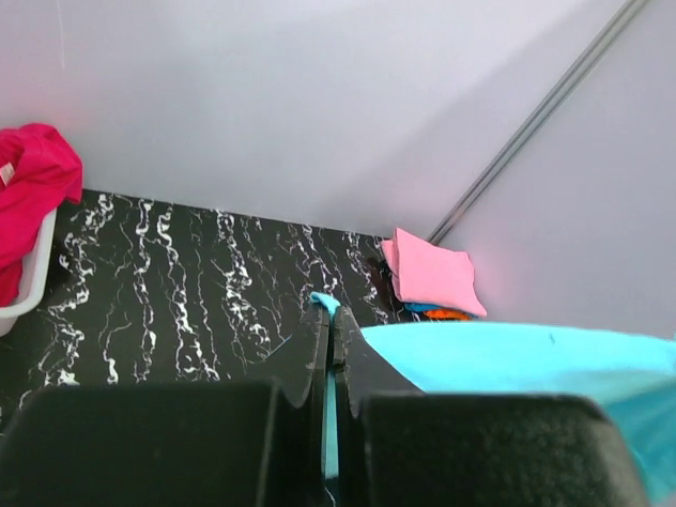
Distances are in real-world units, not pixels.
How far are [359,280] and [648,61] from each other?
75.0 centimetres

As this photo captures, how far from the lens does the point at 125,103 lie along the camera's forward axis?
70.0 centimetres

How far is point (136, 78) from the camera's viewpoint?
677 mm

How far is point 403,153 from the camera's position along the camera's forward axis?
988 mm

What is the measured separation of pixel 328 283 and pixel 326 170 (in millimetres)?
258

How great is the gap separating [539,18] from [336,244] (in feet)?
2.135

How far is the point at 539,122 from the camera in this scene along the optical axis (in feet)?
3.327

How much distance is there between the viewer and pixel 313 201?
101.4cm

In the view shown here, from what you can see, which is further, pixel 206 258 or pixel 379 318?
pixel 379 318

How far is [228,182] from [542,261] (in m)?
0.745

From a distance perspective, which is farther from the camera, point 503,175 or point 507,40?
point 503,175

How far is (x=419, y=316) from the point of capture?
102.1 centimetres

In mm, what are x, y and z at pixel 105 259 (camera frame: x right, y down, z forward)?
(-398, 10, 708)

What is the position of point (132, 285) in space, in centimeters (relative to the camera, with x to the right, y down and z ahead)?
(-34.7, 5.3, 69.9)

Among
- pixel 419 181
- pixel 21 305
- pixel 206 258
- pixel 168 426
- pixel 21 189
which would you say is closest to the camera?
pixel 168 426

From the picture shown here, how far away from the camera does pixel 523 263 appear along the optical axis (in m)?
1.025

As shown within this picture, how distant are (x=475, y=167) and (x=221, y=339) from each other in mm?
780

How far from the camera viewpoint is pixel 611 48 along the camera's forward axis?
89.8 centimetres

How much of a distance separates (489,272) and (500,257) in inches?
1.98

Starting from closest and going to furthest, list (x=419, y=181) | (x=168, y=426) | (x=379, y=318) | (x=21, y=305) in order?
(x=168, y=426) < (x=21, y=305) < (x=379, y=318) < (x=419, y=181)

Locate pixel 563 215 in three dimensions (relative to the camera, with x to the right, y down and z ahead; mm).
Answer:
(517, -87, 952)

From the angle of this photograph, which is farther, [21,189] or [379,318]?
[379,318]

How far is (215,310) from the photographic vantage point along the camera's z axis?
745 mm
